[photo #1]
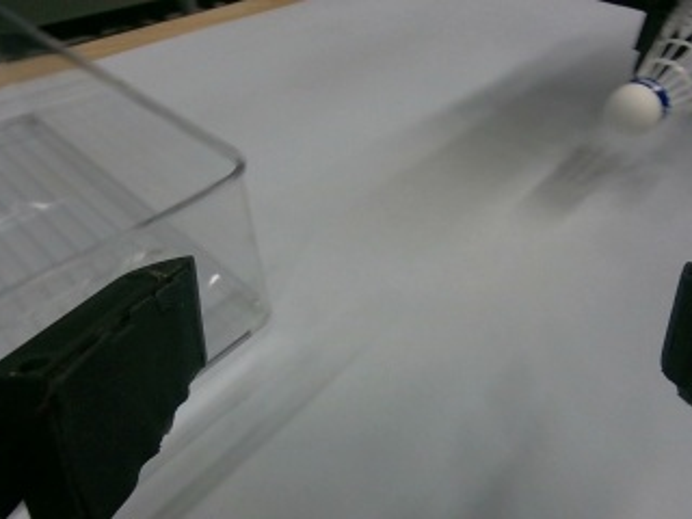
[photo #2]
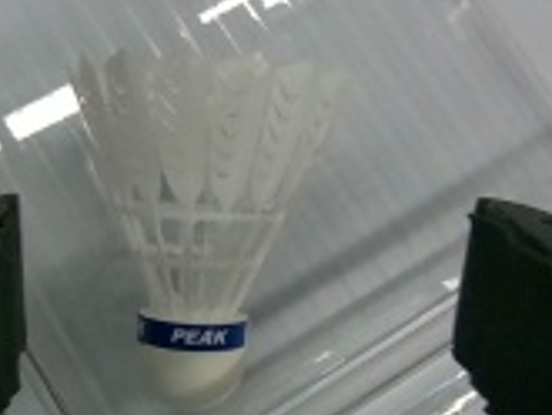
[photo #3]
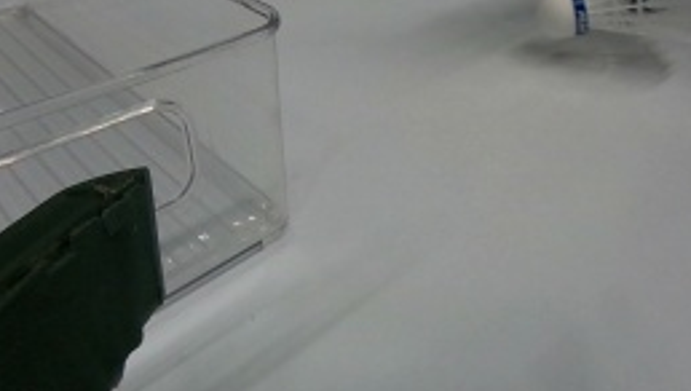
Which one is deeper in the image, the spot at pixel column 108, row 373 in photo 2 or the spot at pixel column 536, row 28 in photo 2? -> I'd go with the spot at pixel column 536, row 28 in photo 2.
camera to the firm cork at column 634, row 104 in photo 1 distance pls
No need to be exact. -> Somewhere near 21 centimeters.
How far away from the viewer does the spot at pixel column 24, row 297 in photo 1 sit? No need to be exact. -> The spot at pixel column 24, row 297 in photo 1 sits about 12 centimeters away.
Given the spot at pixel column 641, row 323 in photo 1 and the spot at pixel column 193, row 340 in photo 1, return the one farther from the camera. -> My answer is the spot at pixel column 641, row 323 in photo 1.
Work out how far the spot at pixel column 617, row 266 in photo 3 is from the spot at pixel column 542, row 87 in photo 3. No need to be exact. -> Around 12 centimeters.
